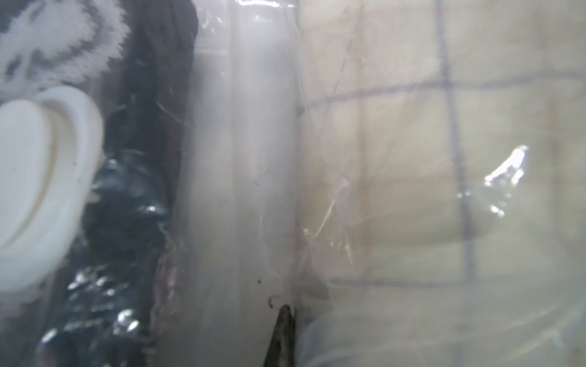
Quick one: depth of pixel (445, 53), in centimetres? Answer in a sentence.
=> The range from the camera to pixel (445, 53) is 8.8 cm.
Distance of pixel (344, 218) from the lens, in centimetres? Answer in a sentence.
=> In this image, the depth of pixel (344, 218) is roughly 8.9 cm.
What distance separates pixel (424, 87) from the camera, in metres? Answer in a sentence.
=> From the viewpoint of this photo, pixel (424, 87) is 0.087 m away.
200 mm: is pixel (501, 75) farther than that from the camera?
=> No.
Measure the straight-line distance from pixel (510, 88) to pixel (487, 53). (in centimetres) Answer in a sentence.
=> Pixel (510, 88) and pixel (487, 53) are 1.5 cm apart.
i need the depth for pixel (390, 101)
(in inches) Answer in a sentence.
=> Pixel (390, 101) has a depth from the camera of 3.5 in.
